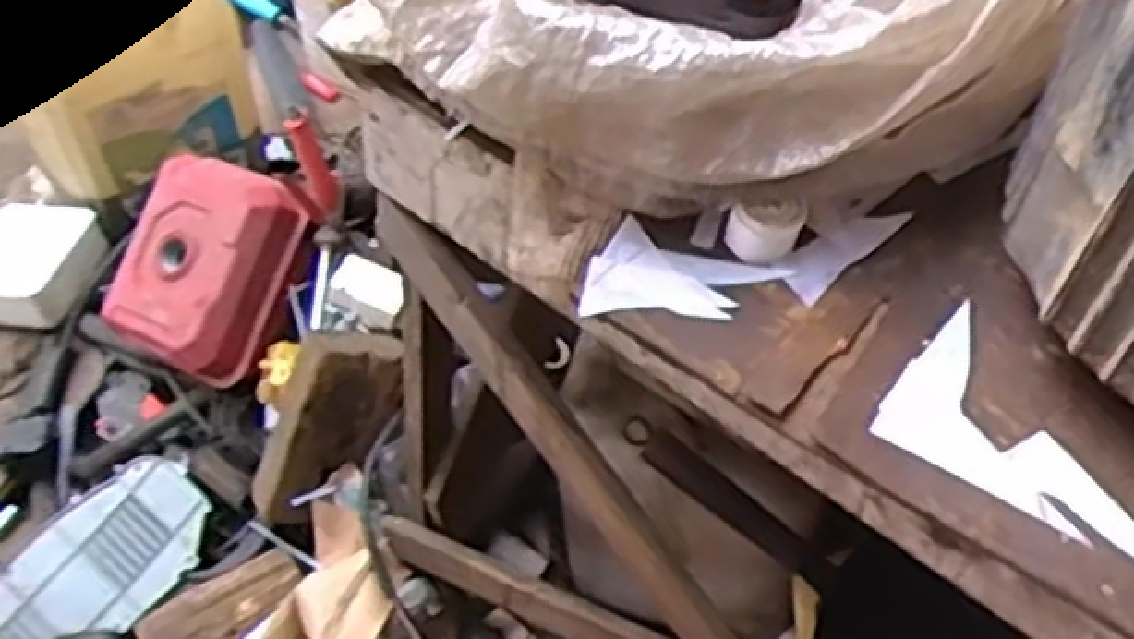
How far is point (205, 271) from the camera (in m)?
1.257
